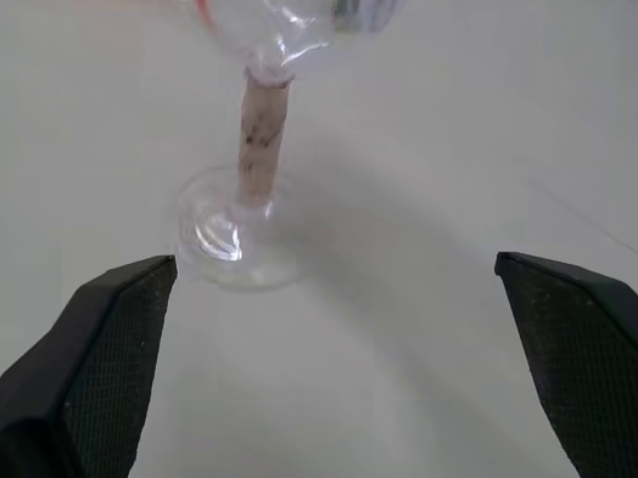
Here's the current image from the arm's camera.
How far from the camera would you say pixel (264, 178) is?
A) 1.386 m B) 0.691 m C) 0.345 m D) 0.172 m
D
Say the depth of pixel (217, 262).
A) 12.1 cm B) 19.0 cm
B
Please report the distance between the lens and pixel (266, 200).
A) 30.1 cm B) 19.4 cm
B
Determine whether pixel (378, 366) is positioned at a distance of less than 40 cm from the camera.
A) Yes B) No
A
